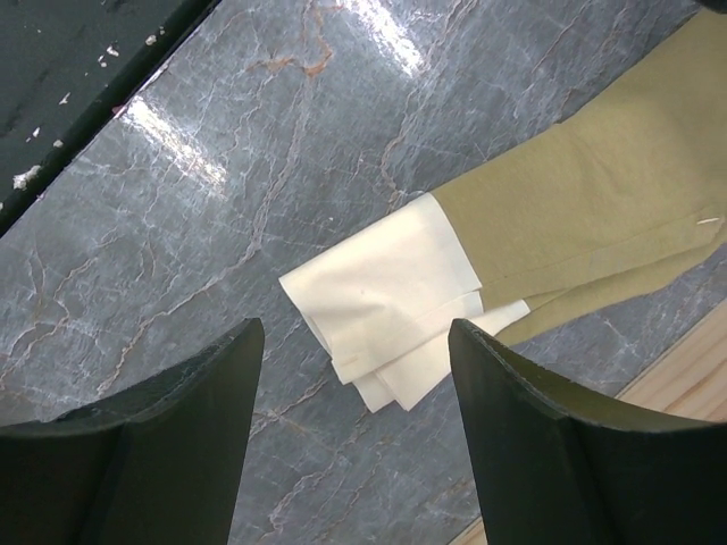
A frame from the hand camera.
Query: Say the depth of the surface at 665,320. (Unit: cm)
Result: 23.2 cm.
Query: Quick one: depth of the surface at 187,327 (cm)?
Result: 19.8 cm.
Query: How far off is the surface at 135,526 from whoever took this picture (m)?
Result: 0.068 m.
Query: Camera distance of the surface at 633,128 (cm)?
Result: 18.3 cm.
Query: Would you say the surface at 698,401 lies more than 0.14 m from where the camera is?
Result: Yes.
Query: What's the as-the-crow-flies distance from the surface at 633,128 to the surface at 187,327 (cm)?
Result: 20.9 cm.
